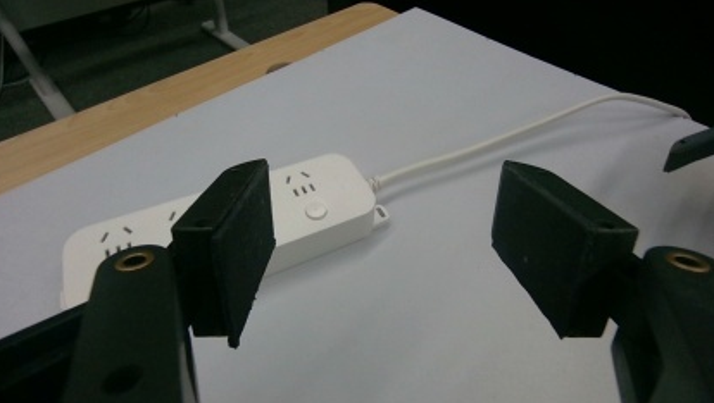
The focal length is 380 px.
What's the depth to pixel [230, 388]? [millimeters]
The depth is 216 millimeters.
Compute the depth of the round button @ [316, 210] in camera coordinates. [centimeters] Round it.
That's 26 centimeters.
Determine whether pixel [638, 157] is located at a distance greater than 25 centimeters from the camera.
yep
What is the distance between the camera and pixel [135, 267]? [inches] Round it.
It's roughly 3 inches from the lens.
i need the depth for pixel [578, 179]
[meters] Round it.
Looks like 0.34 meters.
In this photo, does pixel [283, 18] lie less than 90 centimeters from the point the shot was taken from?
nope
